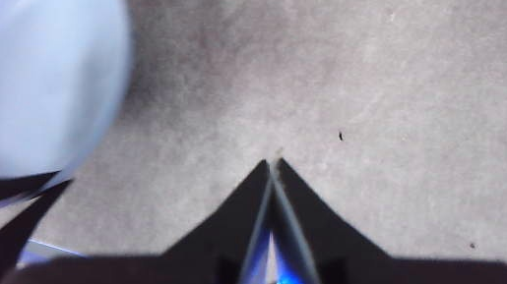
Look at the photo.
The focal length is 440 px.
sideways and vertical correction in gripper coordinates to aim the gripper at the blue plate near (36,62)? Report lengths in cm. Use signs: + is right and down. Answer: (-18.5, 3.7)
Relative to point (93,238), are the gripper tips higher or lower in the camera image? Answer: higher
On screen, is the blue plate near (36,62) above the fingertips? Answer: yes
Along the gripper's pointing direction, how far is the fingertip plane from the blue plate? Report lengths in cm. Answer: 21.7
